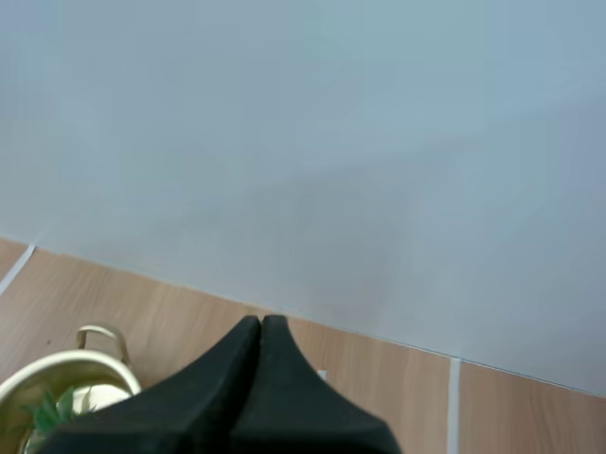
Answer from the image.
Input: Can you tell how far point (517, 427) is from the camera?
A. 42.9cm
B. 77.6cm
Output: A
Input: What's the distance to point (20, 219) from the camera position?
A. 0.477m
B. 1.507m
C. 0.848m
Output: A
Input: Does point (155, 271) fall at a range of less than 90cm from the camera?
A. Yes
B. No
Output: A
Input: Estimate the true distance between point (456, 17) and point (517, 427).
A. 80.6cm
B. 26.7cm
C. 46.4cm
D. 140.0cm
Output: C
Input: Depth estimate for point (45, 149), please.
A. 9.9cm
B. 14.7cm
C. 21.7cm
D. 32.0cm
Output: D
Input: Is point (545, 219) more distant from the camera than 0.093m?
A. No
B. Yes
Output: B
